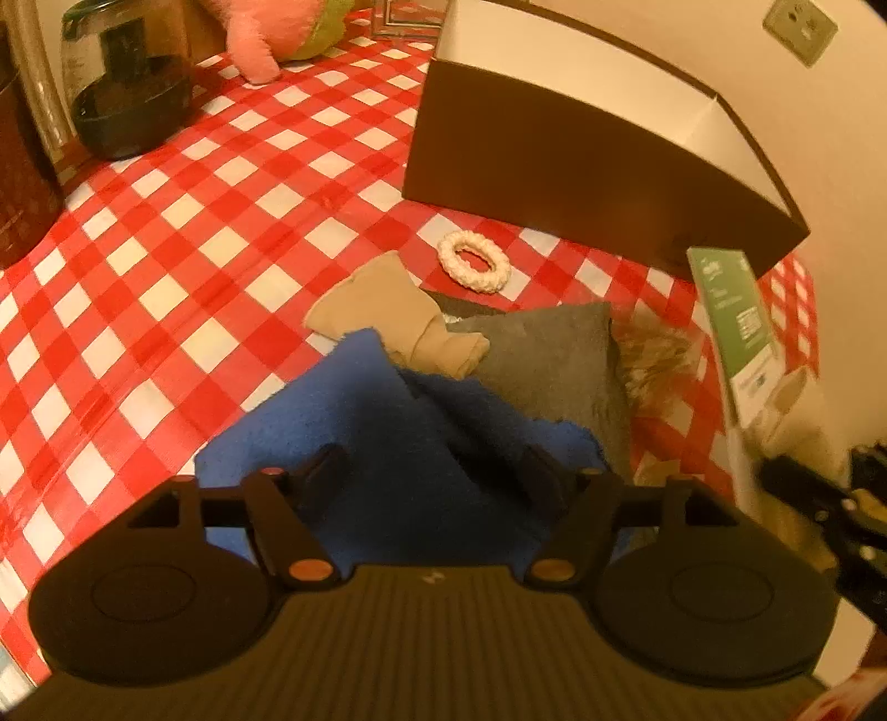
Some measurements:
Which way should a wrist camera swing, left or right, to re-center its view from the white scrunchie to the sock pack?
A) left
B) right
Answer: B) right
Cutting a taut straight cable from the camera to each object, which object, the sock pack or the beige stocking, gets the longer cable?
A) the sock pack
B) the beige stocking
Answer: B) the beige stocking
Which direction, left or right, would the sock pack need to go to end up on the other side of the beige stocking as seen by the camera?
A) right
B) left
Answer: B) left
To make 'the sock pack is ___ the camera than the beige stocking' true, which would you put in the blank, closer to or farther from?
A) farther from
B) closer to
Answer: B) closer to
